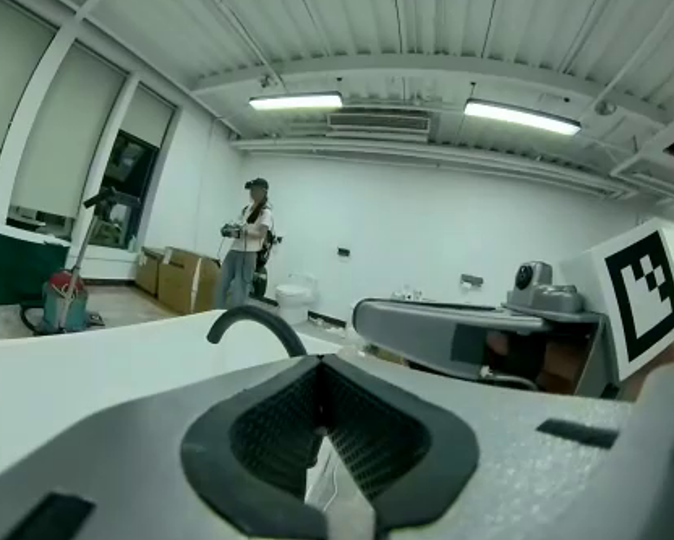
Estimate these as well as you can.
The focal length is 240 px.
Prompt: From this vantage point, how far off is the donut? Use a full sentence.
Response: I can't spot any donut.

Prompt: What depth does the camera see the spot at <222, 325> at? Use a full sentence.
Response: The range from the camera to the spot at <222, 325> is 0.36 metres.

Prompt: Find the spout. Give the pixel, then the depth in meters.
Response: <256, 312>, 0.34 metres

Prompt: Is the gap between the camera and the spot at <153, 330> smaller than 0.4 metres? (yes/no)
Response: no

